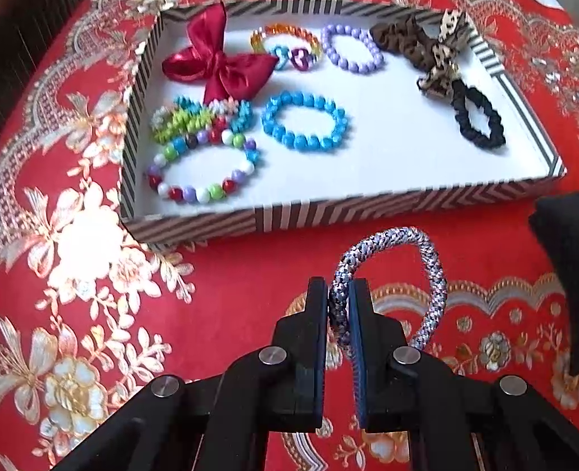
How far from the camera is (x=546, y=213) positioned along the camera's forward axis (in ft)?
0.514

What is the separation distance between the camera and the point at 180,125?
0.786ft

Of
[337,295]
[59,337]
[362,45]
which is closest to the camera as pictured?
[337,295]

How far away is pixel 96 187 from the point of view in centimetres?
23.0

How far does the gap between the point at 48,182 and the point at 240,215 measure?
17.6 cm

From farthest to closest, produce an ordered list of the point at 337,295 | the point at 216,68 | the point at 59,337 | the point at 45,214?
the point at 216,68 → the point at 45,214 → the point at 59,337 → the point at 337,295

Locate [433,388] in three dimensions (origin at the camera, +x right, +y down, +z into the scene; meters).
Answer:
(0.031, 0.035, 0.068)

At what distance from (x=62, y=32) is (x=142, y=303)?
361 millimetres

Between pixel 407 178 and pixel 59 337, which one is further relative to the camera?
pixel 407 178

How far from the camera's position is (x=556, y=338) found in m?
0.199

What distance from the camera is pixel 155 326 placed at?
7.70 inches

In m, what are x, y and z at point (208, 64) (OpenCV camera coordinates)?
(-0.071, -0.138, 0.258)

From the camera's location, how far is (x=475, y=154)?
25.9 cm

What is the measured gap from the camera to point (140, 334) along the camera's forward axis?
0.193 metres

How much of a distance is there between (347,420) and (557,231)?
0.527 ft

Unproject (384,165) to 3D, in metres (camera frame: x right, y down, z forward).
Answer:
(0.070, -0.052, 0.248)

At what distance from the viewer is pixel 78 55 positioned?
288 mm

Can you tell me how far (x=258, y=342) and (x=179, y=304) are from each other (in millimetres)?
53

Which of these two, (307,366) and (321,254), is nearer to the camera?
(307,366)

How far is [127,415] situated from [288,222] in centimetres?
15.6

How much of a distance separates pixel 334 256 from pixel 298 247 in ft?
0.076

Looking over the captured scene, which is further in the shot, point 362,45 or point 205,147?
point 362,45

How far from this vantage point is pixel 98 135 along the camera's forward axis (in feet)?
0.815
